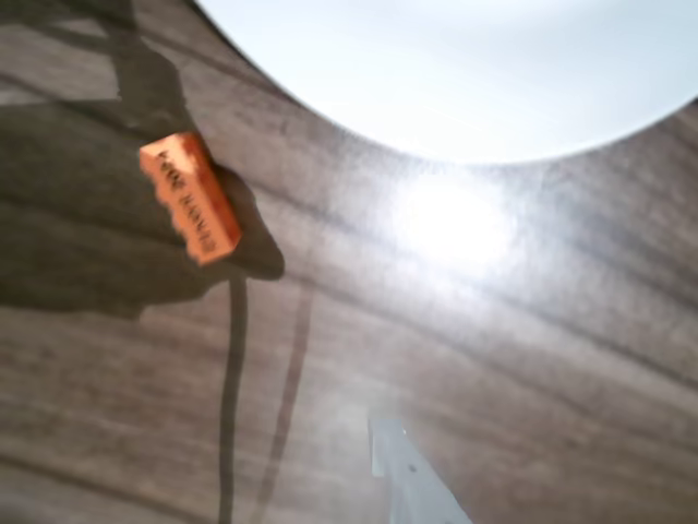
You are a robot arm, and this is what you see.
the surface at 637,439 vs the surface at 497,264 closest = surface at 497,264
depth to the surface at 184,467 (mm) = 158
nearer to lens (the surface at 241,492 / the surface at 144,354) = surface at 144,354
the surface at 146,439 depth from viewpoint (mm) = 152
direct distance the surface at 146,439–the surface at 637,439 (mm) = 223
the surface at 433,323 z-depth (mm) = 150
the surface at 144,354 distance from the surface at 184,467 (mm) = 54
